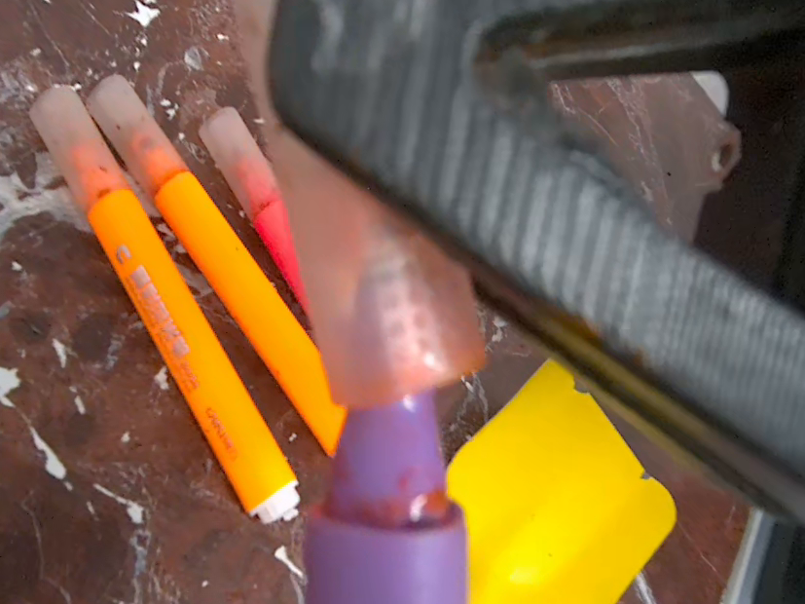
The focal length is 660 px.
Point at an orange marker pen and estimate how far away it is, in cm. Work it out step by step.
Position in the image: (212, 389)
Edge pixels: (49, 89), (283, 518)
Apparent size = sqrt((283 - 49)^2 + (518 - 89)^2) = 489 px
Physical size: about 13.5 cm
Distance from the camera = focal length * physical size / apparent size = 660 * 13.5 / 489 = 18.2 cm
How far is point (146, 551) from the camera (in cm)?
16.6
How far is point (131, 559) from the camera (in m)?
0.164
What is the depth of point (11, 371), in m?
0.168
